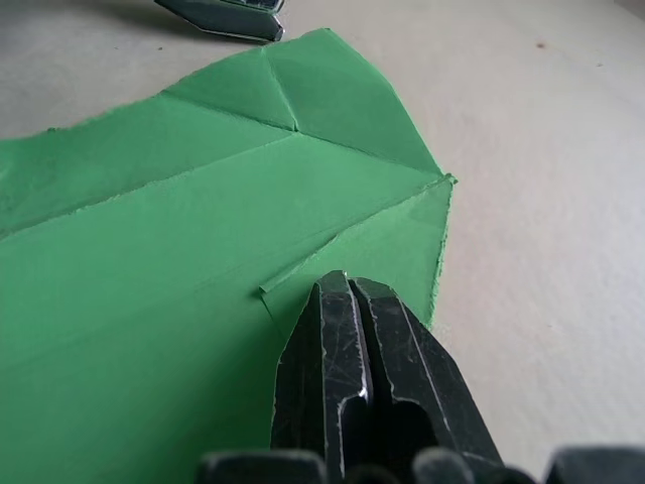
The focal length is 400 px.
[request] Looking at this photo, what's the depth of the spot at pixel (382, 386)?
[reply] 6.0 centimetres.
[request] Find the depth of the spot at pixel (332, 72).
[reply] 14.8 centimetres.
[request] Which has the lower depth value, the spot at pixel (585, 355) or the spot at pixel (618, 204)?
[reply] The spot at pixel (585, 355).
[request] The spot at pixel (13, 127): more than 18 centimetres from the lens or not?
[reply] No.
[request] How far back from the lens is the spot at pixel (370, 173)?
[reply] 12.8 centimetres.
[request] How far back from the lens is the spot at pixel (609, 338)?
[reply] 10.8 centimetres.
